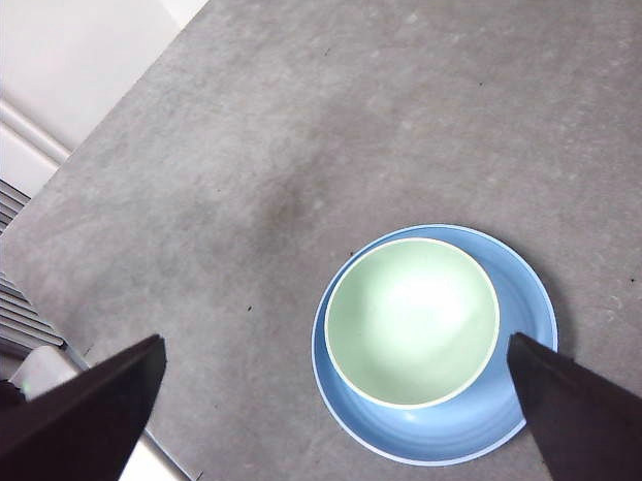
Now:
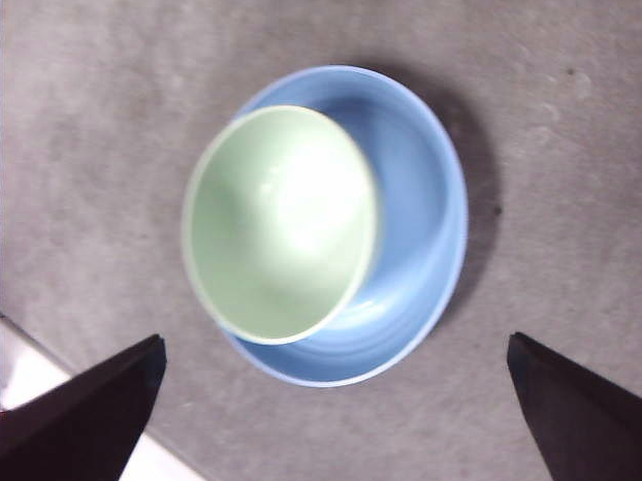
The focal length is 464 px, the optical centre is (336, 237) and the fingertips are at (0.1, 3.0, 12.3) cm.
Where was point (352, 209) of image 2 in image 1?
[461, 325]
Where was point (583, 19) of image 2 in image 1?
out of view
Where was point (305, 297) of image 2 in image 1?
[406, 384]
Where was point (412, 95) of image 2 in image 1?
[522, 260]
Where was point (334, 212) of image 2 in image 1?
[441, 326]
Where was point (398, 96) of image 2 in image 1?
[511, 259]
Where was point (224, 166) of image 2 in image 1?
[364, 269]
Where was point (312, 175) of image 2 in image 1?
[426, 295]
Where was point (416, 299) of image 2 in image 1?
[499, 413]
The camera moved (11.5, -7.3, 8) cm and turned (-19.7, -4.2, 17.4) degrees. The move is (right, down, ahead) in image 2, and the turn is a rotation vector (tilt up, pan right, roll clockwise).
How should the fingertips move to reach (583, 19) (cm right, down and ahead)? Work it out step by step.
Same point in image 1: out of view, so can't triangulate
Estimated depth ≈ 24.7 cm
Right of the camera = (x − centre x) × depth ÷ focal length = (583 − 336) × 24.7 ÷ 464 = 13.1 cm
Down from the camera = (y − centre y) × depth ÷ focal length = (19 − 237) × 24.7 ÷ 464 = -11.6 cm
Offset = (right, down, depth) − fingertips = (13.1, -11.6, 24.7) − (0.1, 3.0, 12.3) = (13.0, -14.6, 12.4) cm
Would closing now pinch that exact spot? no
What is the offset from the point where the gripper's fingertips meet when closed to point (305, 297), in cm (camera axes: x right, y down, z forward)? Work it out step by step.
Same point in image 1: (406, 384)
Lens distortion: small
With the camera's turn undone = (406, 384) rotated by (19.7, 4.2, -17.4) degrees = (454, 191)
Disparity in x = 454 − 305 = 149 px
Pixels from centre = 454 − 336 = 118 px
Depth = (focal length × move right − pixels from centre × move ahead) ÷ disparity = (464 × 11.5 − 118 × 8) ÷ 149 = (5336 − 944) ÷ 149 = 4392 ÷ 149 = 29.5 cm
Right of the camera = (x − centre x) × depth ÷ focal length = (305 − 336) × 29.5 ÷ 464 = -2.0 cm
Down from the camera = (y − centre y) × depth ÷ focal length = (297 − 237) × 29.5 ÷ 464 = 3.8 cm
Offset = (right, down, depth) − fingertips = (-2.0, 3.8, 29.5) − (0.1, 3.0, 12.3) = (-2.1, 0.8, 17.2) cm
Would closing now pinch that exact spot? no
